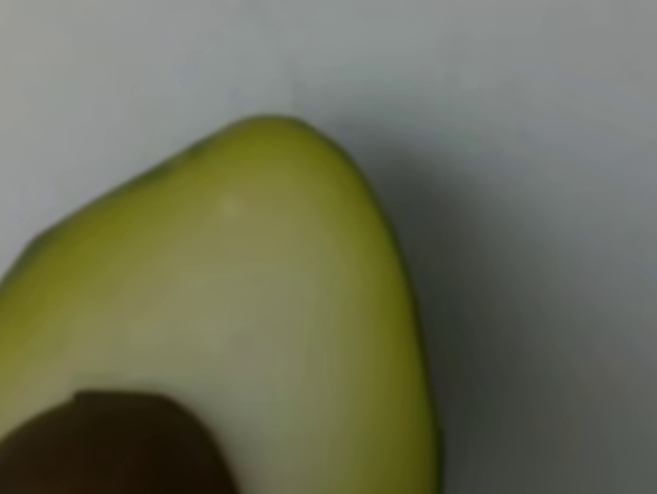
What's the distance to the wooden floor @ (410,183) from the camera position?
I can't find the wooden floor in this picture.
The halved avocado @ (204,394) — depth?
roughly 10.9 cm
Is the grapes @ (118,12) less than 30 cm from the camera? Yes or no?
I can't find the grapes in this picture.
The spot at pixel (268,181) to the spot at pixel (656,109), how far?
roughly 6.2 cm
